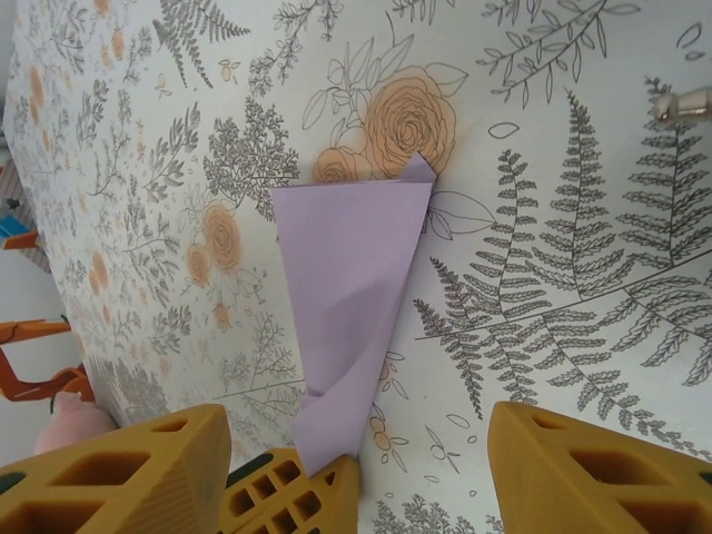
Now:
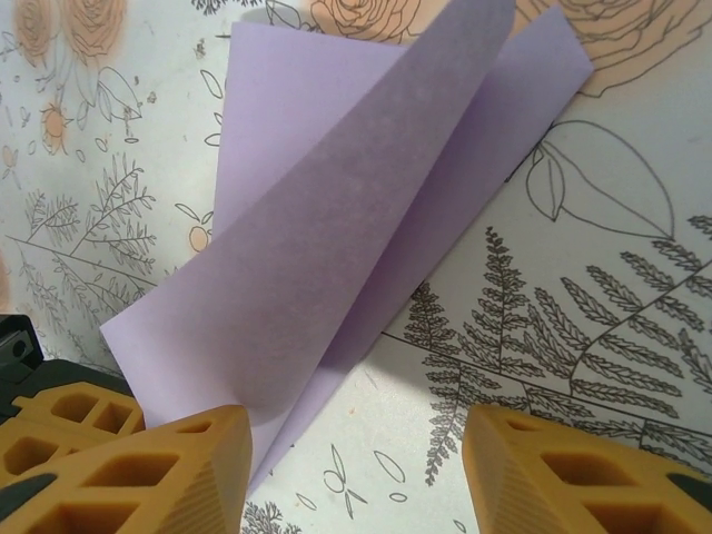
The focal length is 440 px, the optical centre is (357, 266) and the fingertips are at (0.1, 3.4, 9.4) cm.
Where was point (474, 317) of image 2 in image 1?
[448, 305]
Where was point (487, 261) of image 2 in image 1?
[438, 274]
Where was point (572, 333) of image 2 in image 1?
[489, 288]
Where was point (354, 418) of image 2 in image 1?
[427, 401]
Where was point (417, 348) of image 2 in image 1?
[434, 338]
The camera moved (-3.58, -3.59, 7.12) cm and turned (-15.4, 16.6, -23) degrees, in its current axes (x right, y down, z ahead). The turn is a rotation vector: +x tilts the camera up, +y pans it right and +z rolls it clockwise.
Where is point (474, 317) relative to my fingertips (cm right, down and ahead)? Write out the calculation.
In image 1: (448, 305)
Lens distortion: small
With the camera's turn undone = (448, 305) rotated by (15.4, -16.6, 23) degrees = (323, 195)
Shift in x = 323 − 474 = -151 px
Pixels from centre = 323 − 357 = -34 px
Depth = (focal length × move right − pixels from centre × move ahead) ÷ shift = (440 × (-3.58) − (-34) × 7.12) ÷ (-151) = (-1575.2 − (-242.08)) ÷ (-151) = -1333.12 ÷ (-151) = 8.8 cm
Right of the camera = (x − centre x) × depth ÷ focal length = (474 − 357) × 8.8 ÷ 440 = 2.3 cm
Down from the camera = (y − centre y) × depth ÷ focal length = (317 − 266) × 8.8 ÷ 440 = 1.0 cm
From the fingertips = (right, down, depth) − fingertips = (2.3, 1.0, 8.8) − (0.1, 3.4, 9.4) = (2.2, -2.4, -0.6) cm
Between the fingers? no
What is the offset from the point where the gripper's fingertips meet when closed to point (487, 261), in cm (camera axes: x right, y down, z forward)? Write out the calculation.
In image 1: (438, 274)
Lens distortion: small
With the camera's turn undone = (438, 274) rotated by (15.4, -16.6, 23) degrees = (327, 163)
Shift in x = 327 − 487 = -160 px
Pixels from centre = 327 − 357 = -30 px
Depth = (focal length × move right − pixels from centre × move ahead) ÷ shift = (440 × (-3.58) − (-30) × 7.12) ÷ (-160) = (-1575.2 − (-213.6)) ÷ (-160) = -1361.6 ÷ (-160) = 8.5 cm
Right of the camera = (x − centre x) × depth ÷ focal length = (487 − 357) × 8.5 ÷ 440 = 2.5 cm
Down from the camera = (y − centre y) × depth ÷ focal length = (261 − 266) × 8.5 ÷ 440 = -0.1 cm
From the fingertips = (right, down, depth) − fingertips = (2.5, -0.1, 8.5) − (0.1, 3.4, 9.4) = (2.4, -3.5, -0.9) cm
Between the fingers? no
